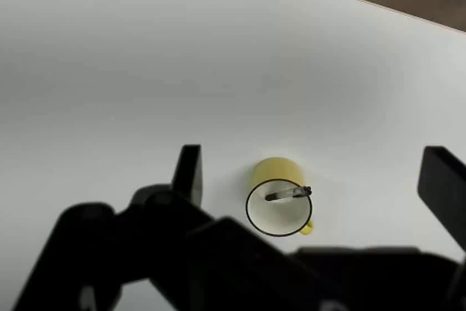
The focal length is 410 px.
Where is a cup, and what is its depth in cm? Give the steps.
Position in the image: (280, 217)
Edge pixels: (277, 157), (279, 235)
Apparent span = √((279 - 277)² + (235 - 157)²) = 78 px
Real span ≈ 11.8 cm
Depth = focal length × real span / apparent span = 410 × 11.8 / 78 = 62.0 cm
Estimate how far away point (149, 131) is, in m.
0.657
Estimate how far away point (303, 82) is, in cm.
61.1
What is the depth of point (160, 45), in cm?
60.6
